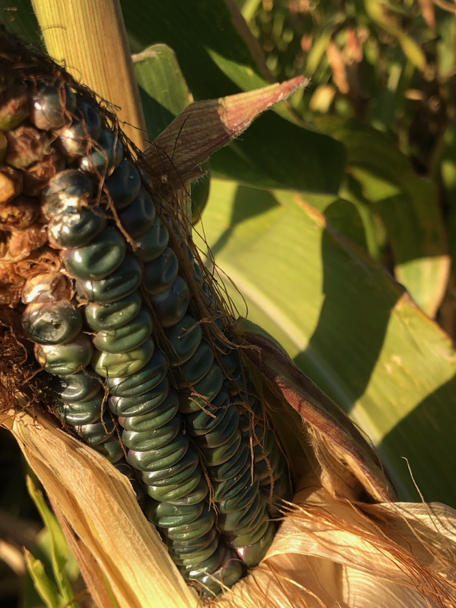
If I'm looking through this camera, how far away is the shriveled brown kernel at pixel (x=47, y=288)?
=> 107 millimeters
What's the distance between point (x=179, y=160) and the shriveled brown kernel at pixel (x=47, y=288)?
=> 30 millimeters
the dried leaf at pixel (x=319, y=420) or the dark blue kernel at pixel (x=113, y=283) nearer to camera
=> the dark blue kernel
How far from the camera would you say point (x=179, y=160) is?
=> 121 millimeters
